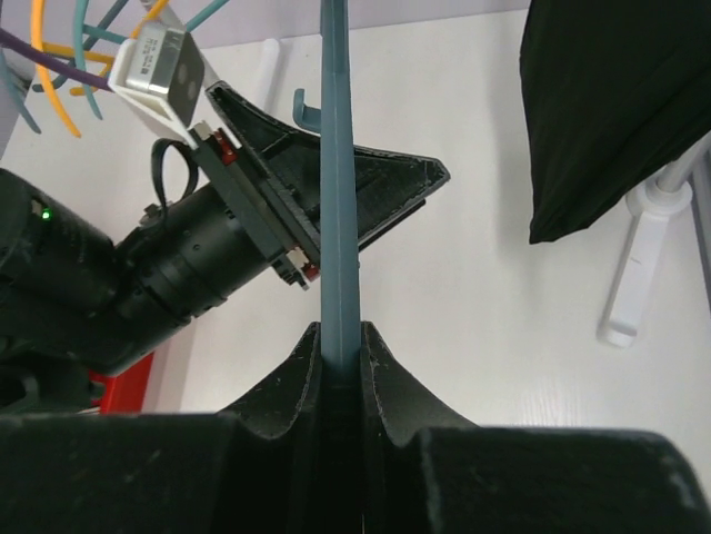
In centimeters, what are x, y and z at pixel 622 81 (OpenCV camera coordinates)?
(17.6, -12.4, 28.4)

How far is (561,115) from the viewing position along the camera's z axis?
37.6 cm

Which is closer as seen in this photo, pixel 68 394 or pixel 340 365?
pixel 340 365

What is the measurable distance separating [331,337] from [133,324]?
0.495 ft

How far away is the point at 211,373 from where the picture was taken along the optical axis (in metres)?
0.57

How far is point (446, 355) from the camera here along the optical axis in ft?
1.68

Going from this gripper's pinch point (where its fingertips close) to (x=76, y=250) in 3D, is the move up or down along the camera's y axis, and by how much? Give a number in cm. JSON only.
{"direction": "up", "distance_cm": 2.8}

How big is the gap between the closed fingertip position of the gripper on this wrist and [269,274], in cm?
46.3

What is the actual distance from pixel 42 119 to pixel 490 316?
87.8 centimetres

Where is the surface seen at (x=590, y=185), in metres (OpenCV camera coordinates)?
(0.182, -0.066, 0.335)

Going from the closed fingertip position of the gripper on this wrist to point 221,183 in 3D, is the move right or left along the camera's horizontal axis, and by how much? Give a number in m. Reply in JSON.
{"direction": "left", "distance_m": 0.061}

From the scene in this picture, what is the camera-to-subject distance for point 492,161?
1.903ft

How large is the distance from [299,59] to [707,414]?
727 mm

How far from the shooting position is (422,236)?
567 millimetres

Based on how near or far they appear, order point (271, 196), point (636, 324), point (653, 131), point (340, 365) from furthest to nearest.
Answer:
point (636, 324) → point (653, 131) → point (271, 196) → point (340, 365)

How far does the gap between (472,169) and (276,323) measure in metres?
0.33

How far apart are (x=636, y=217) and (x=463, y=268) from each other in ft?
0.68

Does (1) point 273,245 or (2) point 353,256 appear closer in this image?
(2) point 353,256

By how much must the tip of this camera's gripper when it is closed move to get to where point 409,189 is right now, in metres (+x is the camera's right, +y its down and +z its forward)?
(0.031, -0.061, 0.070)

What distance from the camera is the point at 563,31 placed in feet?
1.20

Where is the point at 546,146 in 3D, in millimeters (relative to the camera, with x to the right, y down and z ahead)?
(181, -118, 411)

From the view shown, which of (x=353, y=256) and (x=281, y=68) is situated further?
(x=281, y=68)

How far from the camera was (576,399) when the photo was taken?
466 millimetres

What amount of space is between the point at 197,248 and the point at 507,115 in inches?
20.53

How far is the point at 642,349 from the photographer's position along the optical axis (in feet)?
1.53

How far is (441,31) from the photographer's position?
26.53 inches

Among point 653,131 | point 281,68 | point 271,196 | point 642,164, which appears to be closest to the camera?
point 271,196
